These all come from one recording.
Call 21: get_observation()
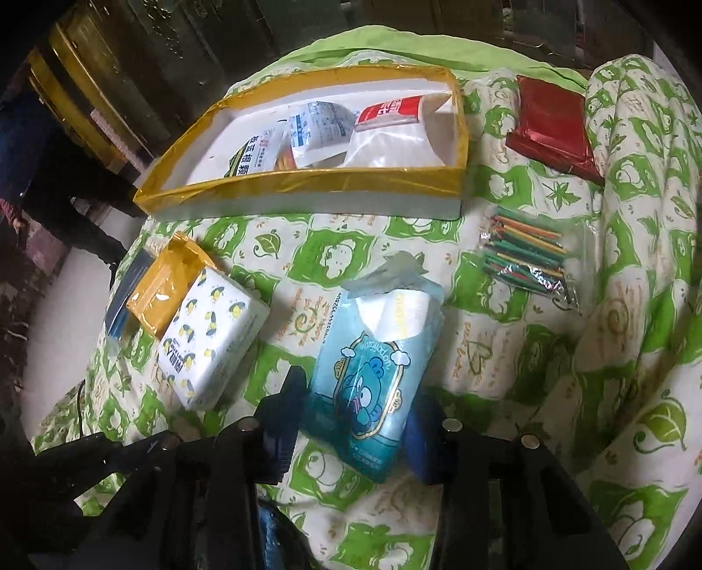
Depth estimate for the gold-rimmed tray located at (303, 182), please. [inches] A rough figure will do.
around 6 in
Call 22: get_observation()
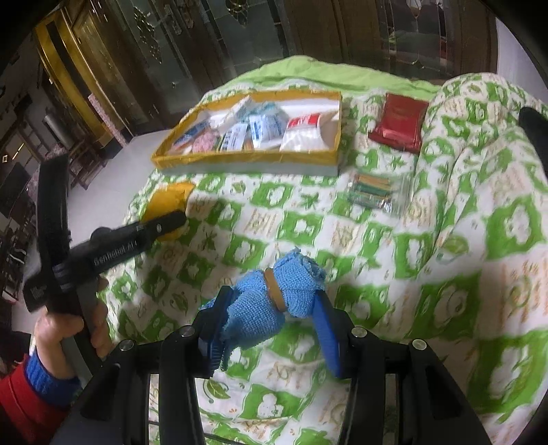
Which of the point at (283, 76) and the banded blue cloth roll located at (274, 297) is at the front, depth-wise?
the banded blue cloth roll located at (274, 297)
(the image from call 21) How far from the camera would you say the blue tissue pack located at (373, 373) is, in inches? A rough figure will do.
around 4 in
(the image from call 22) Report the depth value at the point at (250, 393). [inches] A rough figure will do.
around 5 in
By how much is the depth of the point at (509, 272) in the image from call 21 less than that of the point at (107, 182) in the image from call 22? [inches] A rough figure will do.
58 in
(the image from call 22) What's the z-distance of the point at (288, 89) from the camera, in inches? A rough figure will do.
around 13 in
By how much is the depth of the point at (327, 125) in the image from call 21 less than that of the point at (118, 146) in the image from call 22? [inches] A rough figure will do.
69 in
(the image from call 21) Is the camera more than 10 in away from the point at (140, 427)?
no
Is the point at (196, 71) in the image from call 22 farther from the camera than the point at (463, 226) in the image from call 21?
yes
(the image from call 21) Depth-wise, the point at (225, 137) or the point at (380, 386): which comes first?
the point at (380, 386)
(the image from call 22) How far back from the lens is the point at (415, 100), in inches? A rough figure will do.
around 10 in
